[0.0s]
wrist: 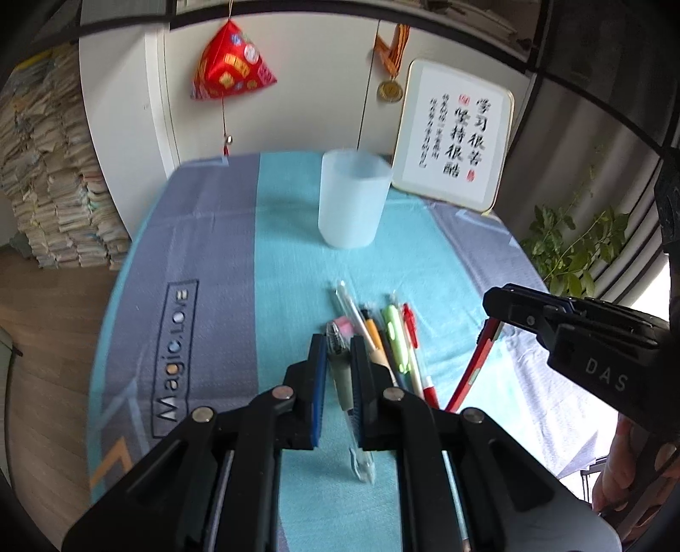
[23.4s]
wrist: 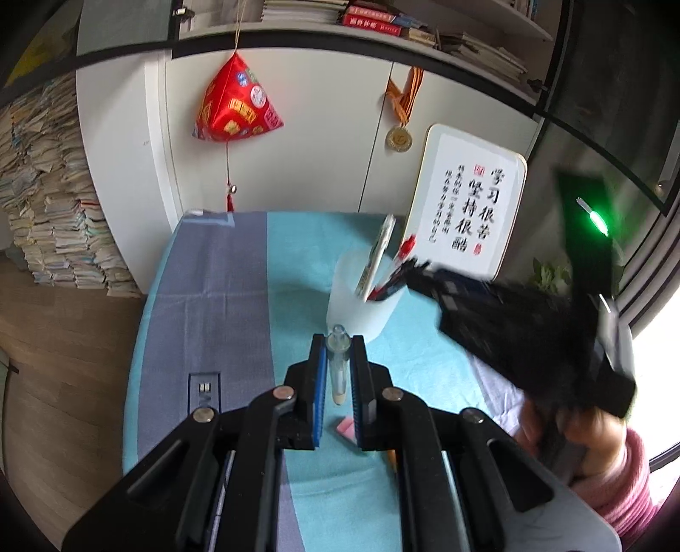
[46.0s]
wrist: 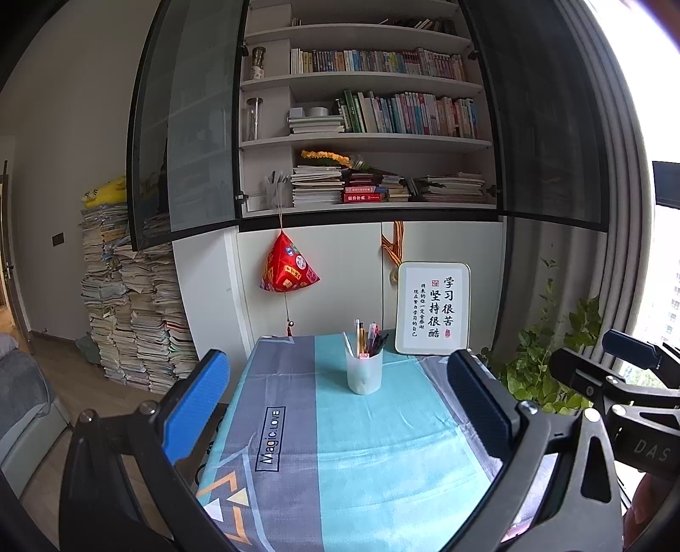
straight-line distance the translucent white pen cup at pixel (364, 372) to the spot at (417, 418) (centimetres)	14.1
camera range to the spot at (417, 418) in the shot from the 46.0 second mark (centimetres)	42.1
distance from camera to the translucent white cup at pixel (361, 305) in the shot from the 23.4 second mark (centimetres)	25.4
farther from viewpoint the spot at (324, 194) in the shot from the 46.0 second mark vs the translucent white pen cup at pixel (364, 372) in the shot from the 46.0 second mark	spot at (324, 194) in the shot from the 46.0 second mark
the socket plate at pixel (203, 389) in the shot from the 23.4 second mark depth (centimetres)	23.7
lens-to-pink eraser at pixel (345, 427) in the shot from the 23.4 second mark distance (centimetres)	23.3
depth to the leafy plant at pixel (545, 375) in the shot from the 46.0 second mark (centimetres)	57.0
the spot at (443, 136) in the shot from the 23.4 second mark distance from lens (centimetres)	33.9
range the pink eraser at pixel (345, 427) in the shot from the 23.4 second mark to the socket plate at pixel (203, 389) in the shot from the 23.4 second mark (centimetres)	15.8
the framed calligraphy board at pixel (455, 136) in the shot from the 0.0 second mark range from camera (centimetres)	35.0
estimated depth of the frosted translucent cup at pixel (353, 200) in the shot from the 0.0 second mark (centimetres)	24.6
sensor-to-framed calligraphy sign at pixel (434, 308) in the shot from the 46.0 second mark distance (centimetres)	63.4
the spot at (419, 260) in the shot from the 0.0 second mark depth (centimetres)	30.7
